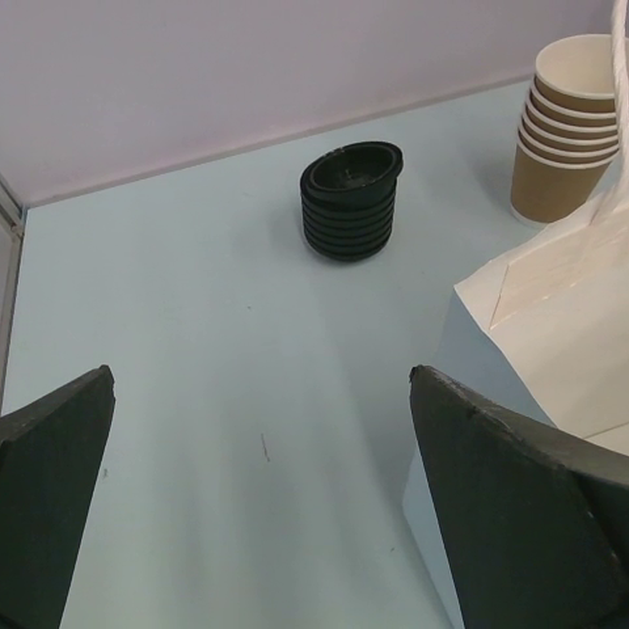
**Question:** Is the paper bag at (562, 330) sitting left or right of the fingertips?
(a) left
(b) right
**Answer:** b

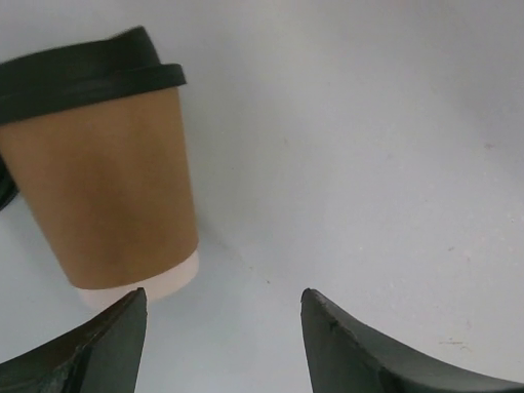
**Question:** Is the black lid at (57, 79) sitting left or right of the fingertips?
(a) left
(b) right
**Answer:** a

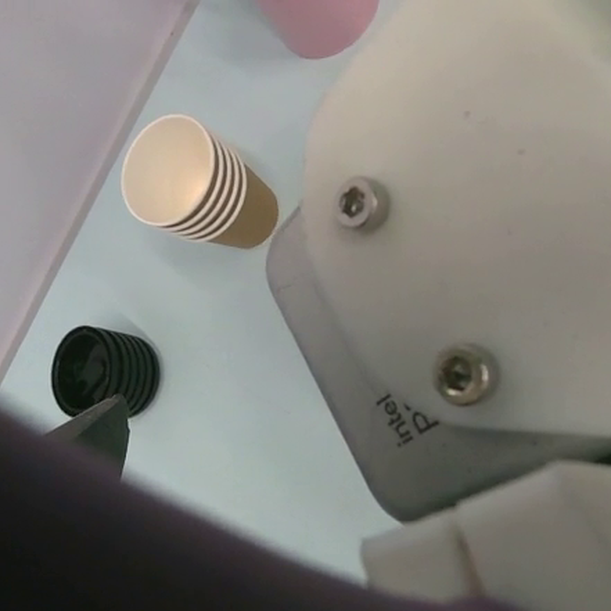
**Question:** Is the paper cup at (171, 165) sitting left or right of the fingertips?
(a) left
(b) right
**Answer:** a

